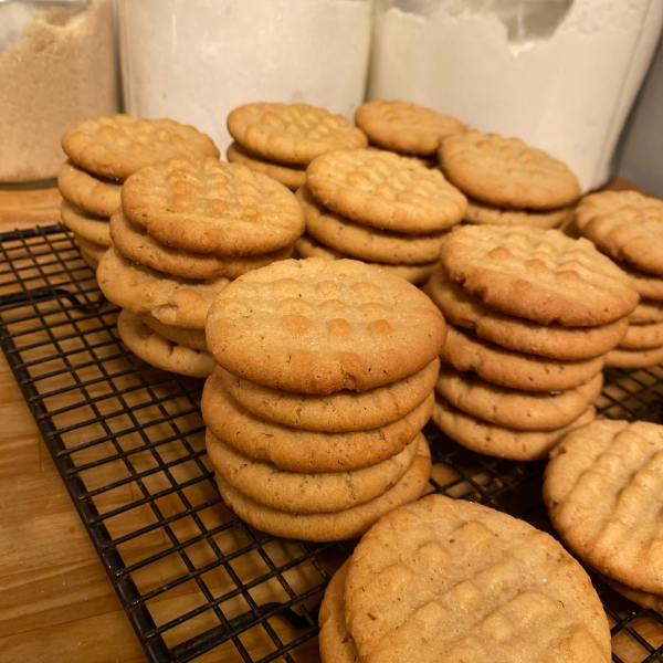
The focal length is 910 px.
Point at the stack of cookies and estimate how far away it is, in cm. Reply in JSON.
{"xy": [319, 396], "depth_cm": 26.2}
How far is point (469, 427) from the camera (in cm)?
32.4
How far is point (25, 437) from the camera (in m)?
0.32
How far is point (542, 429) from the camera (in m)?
0.32
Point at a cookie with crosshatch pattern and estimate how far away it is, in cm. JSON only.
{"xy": [323, 327], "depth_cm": 27.0}
